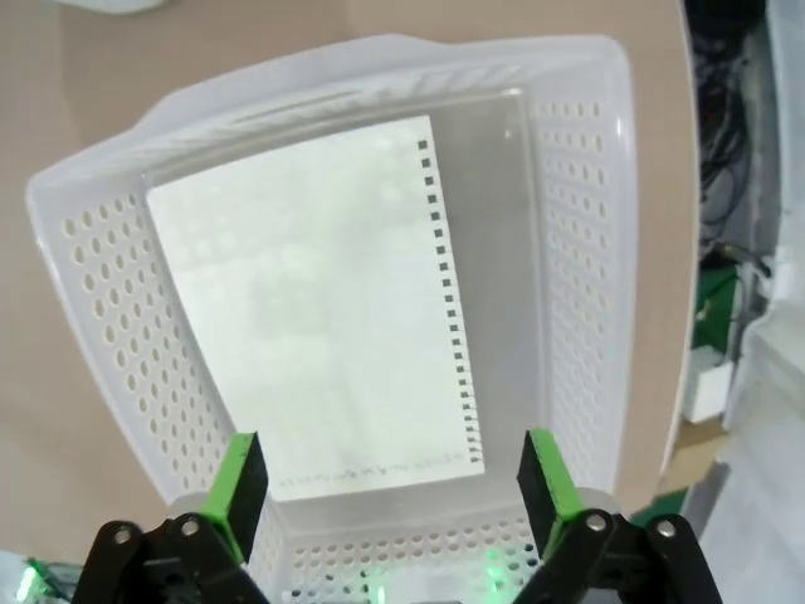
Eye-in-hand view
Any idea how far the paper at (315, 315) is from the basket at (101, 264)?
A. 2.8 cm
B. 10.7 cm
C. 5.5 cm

B.

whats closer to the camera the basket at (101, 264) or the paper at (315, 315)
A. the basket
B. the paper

A.

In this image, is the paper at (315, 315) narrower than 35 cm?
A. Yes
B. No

A.

